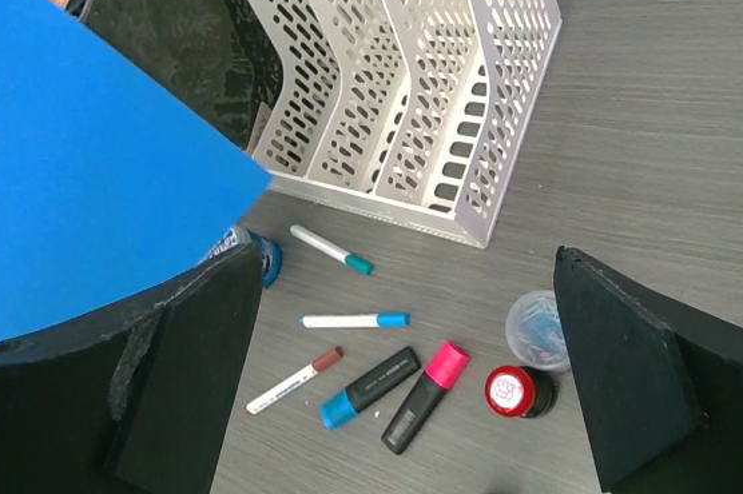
[request] Putting the blue folder and the red-lidded bottle at column 520, row 391 in a lunchbox without changing their sideways order in the image, on which side does the blue folder end up: right or left?
[A] right
[B] left
[reply] B
[request] A speaker who always confuses left and right asks for 'the left one' of the red-lidded bottle at column 520, row 391 and the blue folder in this picture. Which do they actually want, the blue folder or the red-lidded bottle at column 520, row 391?
[A] the blue folder
[B] the red-lidded bottle
[reply] B
